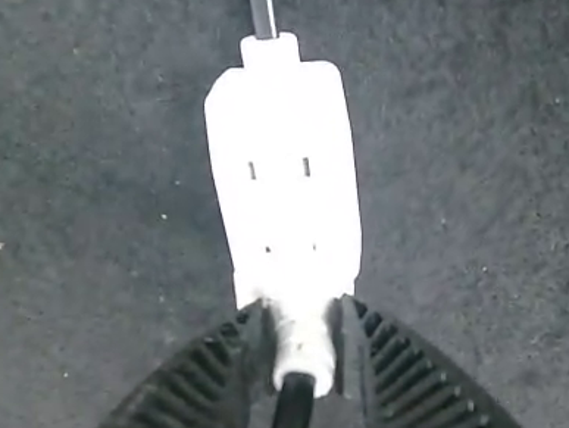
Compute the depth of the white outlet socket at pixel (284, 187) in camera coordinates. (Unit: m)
approx. 0.145 m
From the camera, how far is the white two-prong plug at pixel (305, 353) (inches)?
approx. 5.0 in
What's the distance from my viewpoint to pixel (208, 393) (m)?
approx. 0.104 m
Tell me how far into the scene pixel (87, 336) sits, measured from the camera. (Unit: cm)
approx. 18.8 cm
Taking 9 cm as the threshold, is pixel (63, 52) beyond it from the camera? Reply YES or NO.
YES
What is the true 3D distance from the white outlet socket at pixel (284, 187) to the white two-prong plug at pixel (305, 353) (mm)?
approx. 37 mm
